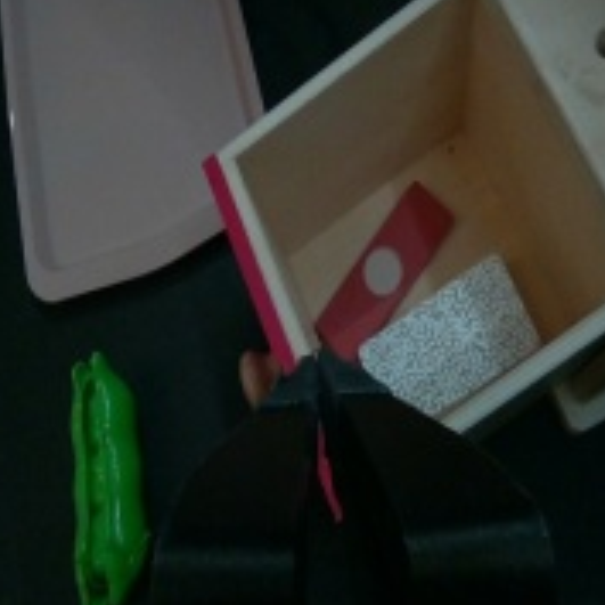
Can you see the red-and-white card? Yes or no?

Yes.

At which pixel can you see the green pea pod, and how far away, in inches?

(100, 476), 9.4 inches

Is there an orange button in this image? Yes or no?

No.

